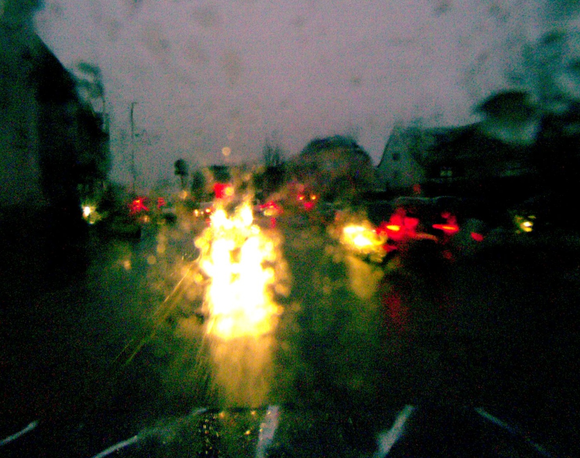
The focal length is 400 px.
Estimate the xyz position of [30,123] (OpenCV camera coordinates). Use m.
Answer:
(-4.07, -1.64, 6.05)

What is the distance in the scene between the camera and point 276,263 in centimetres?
1108

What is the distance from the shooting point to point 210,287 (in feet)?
27.1

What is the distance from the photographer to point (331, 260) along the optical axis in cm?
1126

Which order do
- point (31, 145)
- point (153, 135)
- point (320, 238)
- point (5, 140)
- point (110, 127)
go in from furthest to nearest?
point (110, 127) → point (153, 135) → point (320, 238) → point (31, 145) → point (5, 140)

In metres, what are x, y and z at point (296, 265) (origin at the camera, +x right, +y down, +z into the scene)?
(0.17, 0.96, 10.57)

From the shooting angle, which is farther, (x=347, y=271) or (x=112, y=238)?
(x=112, y=238)

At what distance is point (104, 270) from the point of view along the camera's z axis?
9621mm

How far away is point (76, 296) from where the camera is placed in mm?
6883

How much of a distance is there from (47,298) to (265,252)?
296 inches

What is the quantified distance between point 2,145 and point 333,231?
60.5 feet

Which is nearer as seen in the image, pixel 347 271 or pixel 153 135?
pixel 347 271

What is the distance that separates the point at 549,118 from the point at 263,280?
8032 mm

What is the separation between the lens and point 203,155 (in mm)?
50587

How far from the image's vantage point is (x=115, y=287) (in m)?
7.83

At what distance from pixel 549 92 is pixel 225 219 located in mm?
13636

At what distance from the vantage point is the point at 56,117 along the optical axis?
16336 mm

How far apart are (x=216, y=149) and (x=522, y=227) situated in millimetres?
40498

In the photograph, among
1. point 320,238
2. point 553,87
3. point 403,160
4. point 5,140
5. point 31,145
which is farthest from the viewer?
point 403,160

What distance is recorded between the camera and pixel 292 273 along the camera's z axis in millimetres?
9470

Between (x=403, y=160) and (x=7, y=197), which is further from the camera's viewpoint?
(x=403, y=160)

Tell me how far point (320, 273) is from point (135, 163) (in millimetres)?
21137

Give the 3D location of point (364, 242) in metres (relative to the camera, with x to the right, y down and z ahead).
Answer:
(1.98, 0.36, 10.87)
